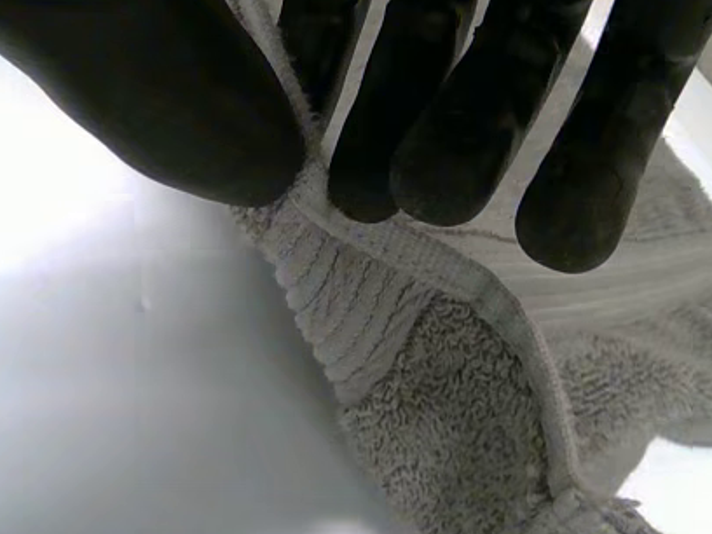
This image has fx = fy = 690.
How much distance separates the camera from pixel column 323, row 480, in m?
0.17 m
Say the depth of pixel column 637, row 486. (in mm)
244 mm
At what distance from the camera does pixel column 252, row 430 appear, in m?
0.17 m
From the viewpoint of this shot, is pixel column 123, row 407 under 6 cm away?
No
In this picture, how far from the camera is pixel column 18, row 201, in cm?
17 cm
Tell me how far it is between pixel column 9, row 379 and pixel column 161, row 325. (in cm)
4 cm
